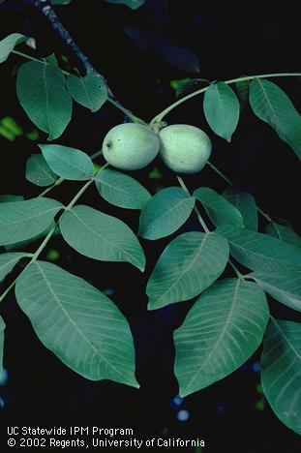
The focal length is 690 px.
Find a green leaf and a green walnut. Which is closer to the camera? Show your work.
Green leaf: at (77, 323), depth ≈ 47.5 cm
Green walnut: at (130, 146), depth ≈ 62.6 cm
Compare the depths: 47.5 < 62.6
Closer: green leaf
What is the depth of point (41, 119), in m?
0.610
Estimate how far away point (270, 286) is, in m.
0.537
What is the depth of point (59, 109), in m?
0.616
